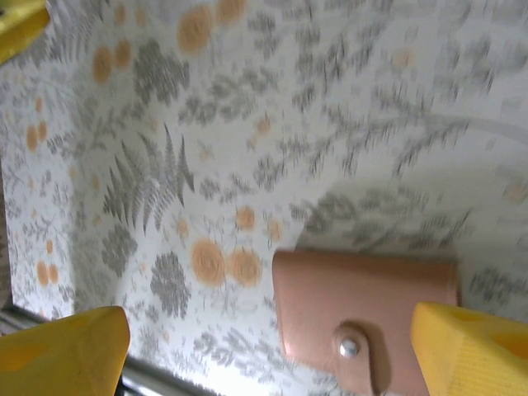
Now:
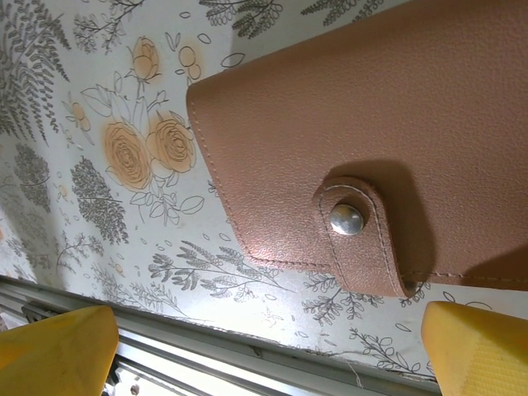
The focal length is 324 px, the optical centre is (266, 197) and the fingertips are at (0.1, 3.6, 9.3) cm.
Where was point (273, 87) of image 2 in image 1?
[323, 272]
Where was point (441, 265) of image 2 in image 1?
[393, 385]
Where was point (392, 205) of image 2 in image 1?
[372, 347]
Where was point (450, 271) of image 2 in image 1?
[397, 389]
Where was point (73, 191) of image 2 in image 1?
[150, 270]
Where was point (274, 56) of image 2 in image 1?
[326, 256]
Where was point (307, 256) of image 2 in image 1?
[322, 362]
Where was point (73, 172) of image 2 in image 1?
[158, 258]
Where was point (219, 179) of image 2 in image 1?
[280, 306]
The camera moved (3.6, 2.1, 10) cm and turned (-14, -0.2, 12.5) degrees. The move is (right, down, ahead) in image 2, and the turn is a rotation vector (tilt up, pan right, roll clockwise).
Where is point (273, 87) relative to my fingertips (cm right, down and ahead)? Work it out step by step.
Match in image 1: (323, 272)
Lens distortion: small
Corrected for the turn = (323, 272) rotated by (14, 0.2, -12.5) degrees = (329, 178)
Disparity in y = 178 − 87 = 91 px
Pixels from centre = 178 − 197 = -19 px
Depth = (focal length × move down − pixels from centre × move ahead) / disparity = (324 × 2.1 − (-19) × 10) / 91 = (680.4 − (-190)) / 91 = 870.4 / 91 = 9.6 cm
Right of the camera = (x − centre x) × depth / focal length = (273 − 266) × 9.6 / 324 = 0.2 cm
Down from the camera = (y − centre y) × depth / focal length = (87 − 197) × 9.6 / 324 = -3.3 cm
From the fingertips = (right, down, depth) − fingertips = (0.2, -3.3, 9.6) − (0.1, 3.6, 9.3) = (0.1, -6.9, 0.3) cm
If I closed now, would that point be between the fingertips? no
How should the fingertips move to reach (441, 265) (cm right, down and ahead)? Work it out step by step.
Match in image 1: (393, 385)
Lens distortion: small, but there's too little parallax to triangulate reliably
Depth by eye ≈ 8.9 cm
Right of the camera = (x − centre x) × depth / focal length = (441 − 266) × 8.9 / 324 = 4.8 cm
Down from the camera = (y − centre y) × depth / focal length = (265 − 197) × 8.9 / 324 = 1.9 cm
From the fingertips = (right, down, depth) − fingertips = (4.8, 1.9, 8.9) − (0.1, 3.6, 9.3) = (4.7, -1.7, -0.4) cm
If I closed now, would that point be between the fingertips? maybe
